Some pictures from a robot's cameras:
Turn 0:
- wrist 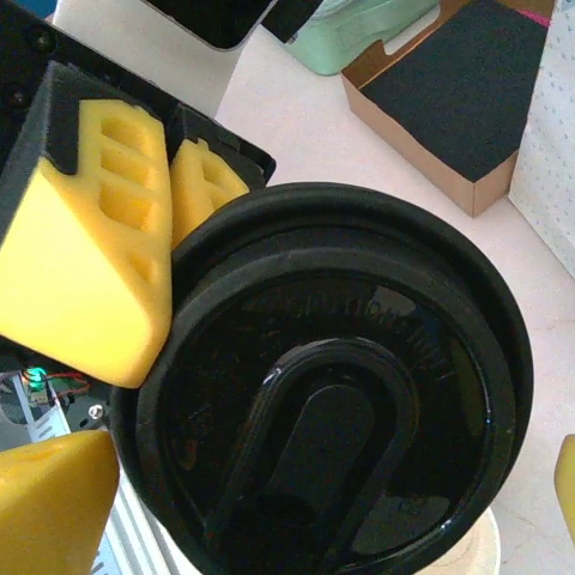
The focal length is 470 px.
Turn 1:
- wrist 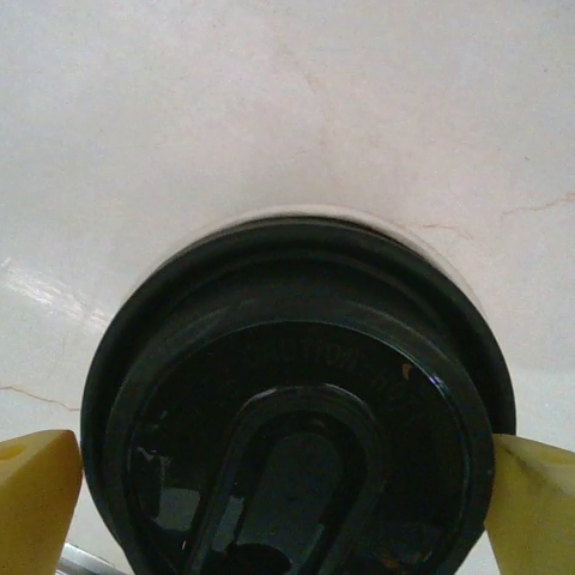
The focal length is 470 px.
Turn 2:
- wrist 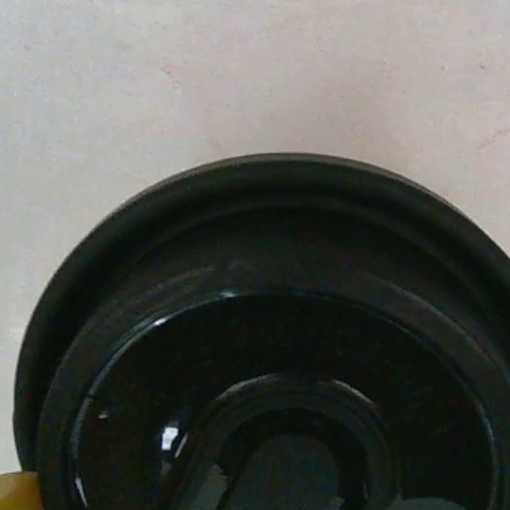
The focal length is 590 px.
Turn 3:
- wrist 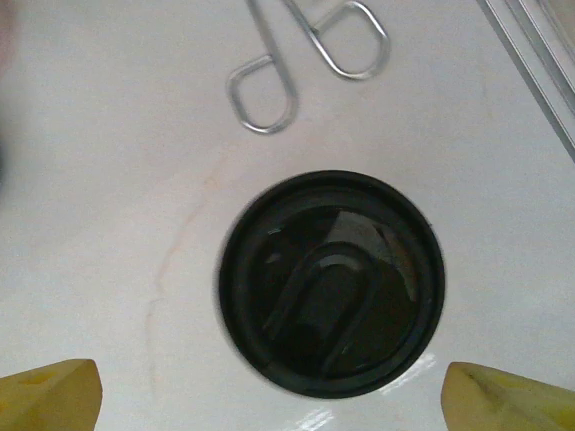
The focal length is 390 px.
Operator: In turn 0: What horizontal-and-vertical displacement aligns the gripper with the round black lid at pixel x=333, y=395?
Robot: left by 0.1 cm, up by 1.9 cm
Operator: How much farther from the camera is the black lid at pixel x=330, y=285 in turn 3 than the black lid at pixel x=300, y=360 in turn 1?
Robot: 5.8 cm
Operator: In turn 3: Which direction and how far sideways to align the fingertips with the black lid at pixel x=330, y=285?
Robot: right by 2.1 cm
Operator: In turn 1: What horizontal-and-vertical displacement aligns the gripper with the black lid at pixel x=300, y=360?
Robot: right by 0.3 cm, up by 2.5 cm
